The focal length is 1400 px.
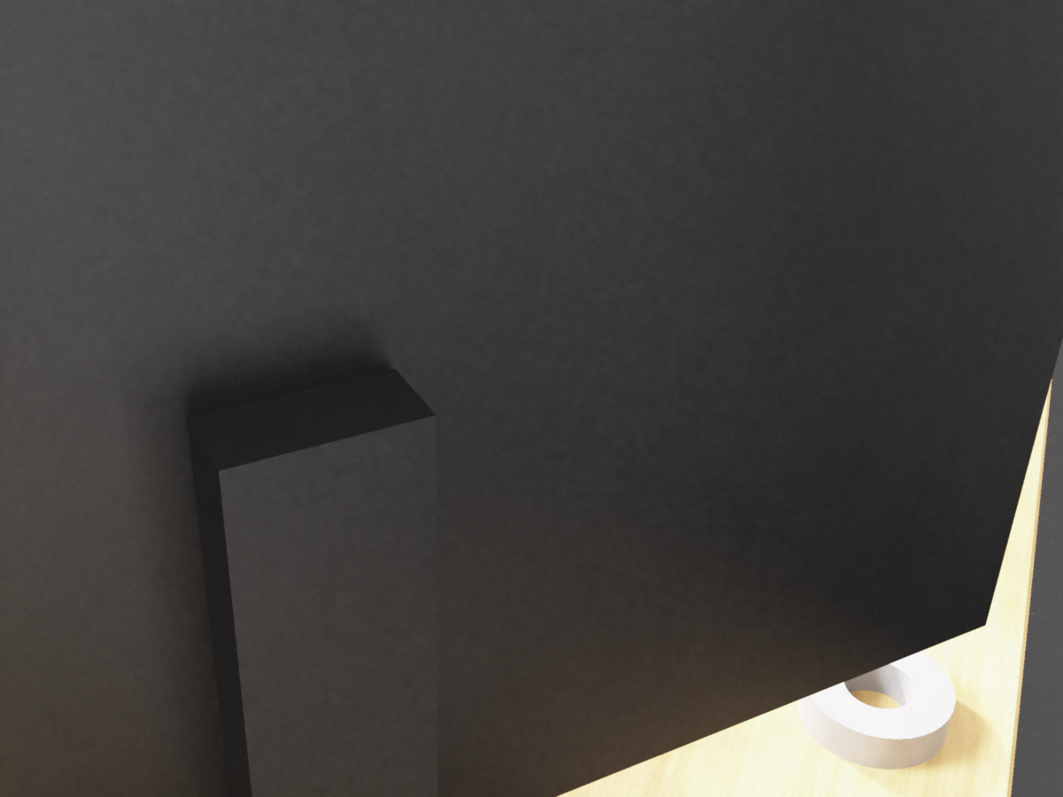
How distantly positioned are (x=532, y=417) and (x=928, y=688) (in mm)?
333

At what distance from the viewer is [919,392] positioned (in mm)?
477

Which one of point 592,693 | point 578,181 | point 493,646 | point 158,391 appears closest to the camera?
point 158,391

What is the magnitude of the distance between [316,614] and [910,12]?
23.1 cm

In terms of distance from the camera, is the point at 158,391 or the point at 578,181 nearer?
the point at 158,391

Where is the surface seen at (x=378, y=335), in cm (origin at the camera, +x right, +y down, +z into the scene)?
(-3.9, -1.6, 35.7)

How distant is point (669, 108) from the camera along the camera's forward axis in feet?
1.204

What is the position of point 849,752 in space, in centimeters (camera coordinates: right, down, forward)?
(14.2, 15.8, 62.7)

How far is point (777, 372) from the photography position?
437 mm

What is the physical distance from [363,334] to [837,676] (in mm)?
272

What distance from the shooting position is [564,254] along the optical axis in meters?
0.374

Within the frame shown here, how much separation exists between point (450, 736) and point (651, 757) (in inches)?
3.67

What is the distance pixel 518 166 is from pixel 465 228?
0.068ft

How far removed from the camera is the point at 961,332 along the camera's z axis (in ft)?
1.549

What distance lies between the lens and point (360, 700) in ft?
1.245

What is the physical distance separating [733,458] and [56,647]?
0.211 meters

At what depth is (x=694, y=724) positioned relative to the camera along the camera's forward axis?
507 millimetres

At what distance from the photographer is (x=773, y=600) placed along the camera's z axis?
1.621 feet

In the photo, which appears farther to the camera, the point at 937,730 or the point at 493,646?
the point at 937,730

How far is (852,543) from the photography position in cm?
50.0

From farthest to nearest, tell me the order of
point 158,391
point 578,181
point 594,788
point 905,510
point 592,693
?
1. point 594,788
2. point 905,510
3. point 592,693
4. point 578,181
5. point 158,391

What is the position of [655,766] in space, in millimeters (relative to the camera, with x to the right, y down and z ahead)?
(55, 164, 624)
